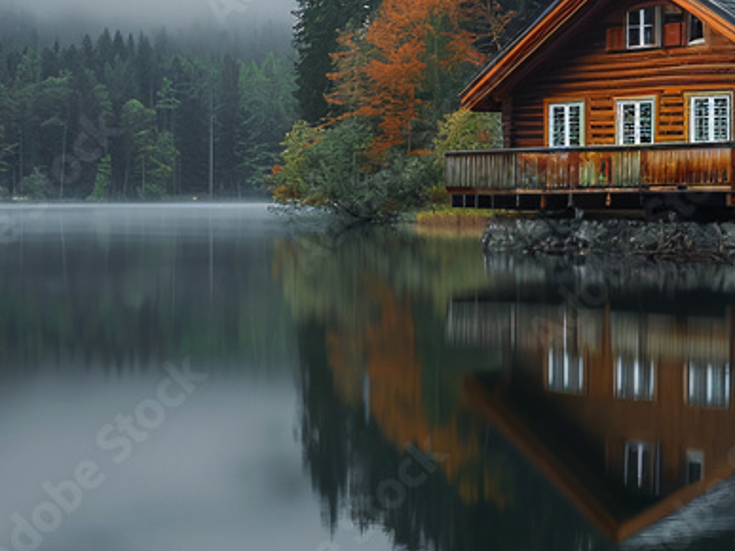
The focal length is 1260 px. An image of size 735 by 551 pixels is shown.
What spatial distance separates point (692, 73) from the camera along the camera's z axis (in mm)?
38687

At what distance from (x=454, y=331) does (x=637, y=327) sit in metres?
2.74

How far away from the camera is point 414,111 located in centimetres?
6144

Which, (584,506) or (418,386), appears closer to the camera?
(584,506)

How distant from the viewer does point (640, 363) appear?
1537 cm

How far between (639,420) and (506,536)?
4.06m

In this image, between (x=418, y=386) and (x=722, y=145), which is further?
(x=722, y=145)

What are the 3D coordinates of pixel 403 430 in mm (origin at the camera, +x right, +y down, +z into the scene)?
(293, 1352, 11293)

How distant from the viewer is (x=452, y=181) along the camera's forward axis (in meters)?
40.0

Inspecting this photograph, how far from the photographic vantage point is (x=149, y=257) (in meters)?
38.8

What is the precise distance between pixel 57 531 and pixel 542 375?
24.5 ft

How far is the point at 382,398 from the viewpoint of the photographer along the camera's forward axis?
42.5 feet

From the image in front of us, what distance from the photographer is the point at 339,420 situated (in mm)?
11849

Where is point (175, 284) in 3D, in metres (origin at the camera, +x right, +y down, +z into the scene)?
(-4.34, 0.20, 28.24)

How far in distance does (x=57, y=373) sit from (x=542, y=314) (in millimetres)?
9127

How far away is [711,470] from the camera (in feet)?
32.4

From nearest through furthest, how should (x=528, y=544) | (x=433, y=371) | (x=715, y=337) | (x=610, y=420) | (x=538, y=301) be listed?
(x=528, y=544), (x=610, y=420), (x=433, y=371), (x=715, y=337), (x=538, y=301)

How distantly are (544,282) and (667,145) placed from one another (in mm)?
8644

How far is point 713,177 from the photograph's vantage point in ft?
114

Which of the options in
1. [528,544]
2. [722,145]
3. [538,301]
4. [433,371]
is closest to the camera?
[528,544]

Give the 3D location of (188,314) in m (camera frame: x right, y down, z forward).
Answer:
(-3.08, 0.67, 21.58)

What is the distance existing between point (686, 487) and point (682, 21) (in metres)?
31.8

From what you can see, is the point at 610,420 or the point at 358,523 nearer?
the point at 358,523
